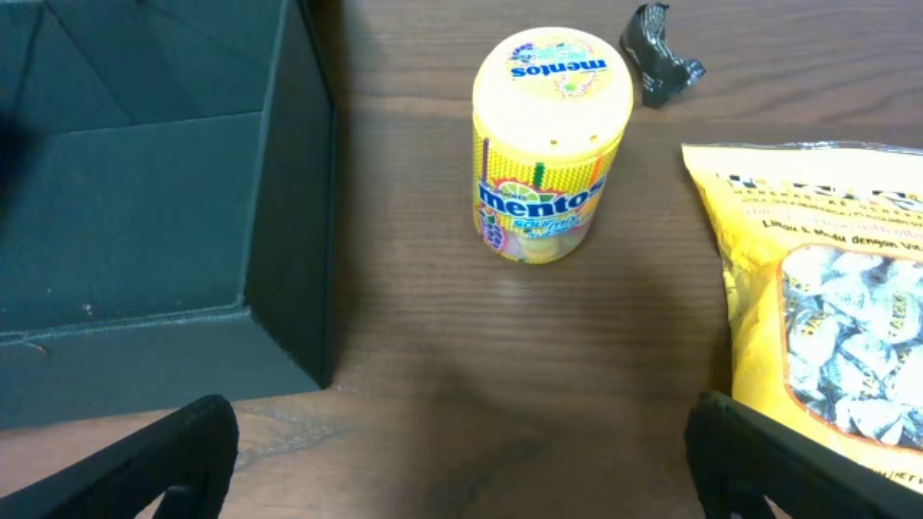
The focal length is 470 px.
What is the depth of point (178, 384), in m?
0.167
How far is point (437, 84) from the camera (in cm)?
29.8
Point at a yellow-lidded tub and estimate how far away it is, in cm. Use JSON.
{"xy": [553, 98], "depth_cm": 15.0}
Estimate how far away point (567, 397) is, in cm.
19.1
